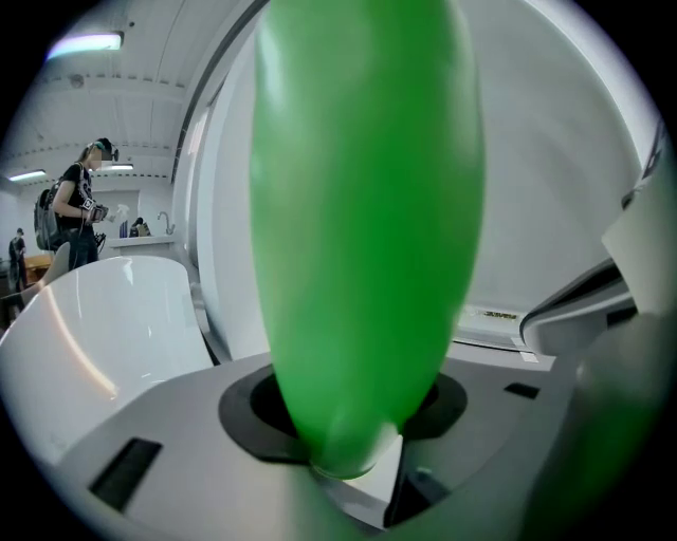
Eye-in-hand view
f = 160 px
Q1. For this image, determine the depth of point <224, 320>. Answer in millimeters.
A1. I'd estimate 299mm.

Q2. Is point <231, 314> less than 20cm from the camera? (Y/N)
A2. N

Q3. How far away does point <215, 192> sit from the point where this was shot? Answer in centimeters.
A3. The depth is 25.8cm.

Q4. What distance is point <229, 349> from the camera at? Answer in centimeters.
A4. It's about 30.5cm away.

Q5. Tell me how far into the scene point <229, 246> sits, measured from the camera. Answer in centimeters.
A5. Maybe 29.9cm.

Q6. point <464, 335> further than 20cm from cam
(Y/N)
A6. Y

